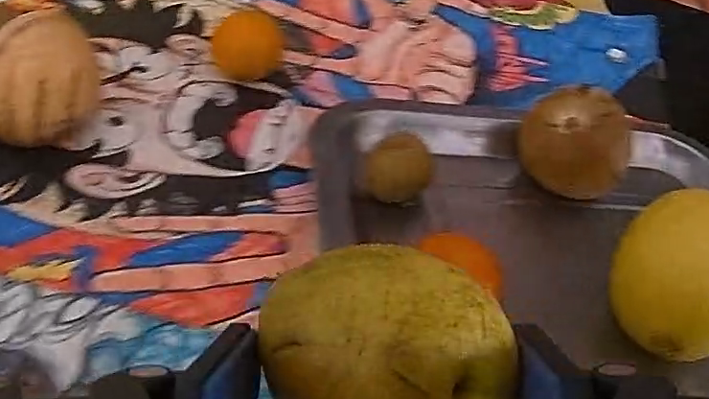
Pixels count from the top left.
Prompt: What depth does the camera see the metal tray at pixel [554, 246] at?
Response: Estimated at 0.274m.

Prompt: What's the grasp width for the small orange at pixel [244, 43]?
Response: Roughly 0.034m.

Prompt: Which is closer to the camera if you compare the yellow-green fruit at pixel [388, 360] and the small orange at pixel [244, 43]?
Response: Looks like the yellow-green fruit.

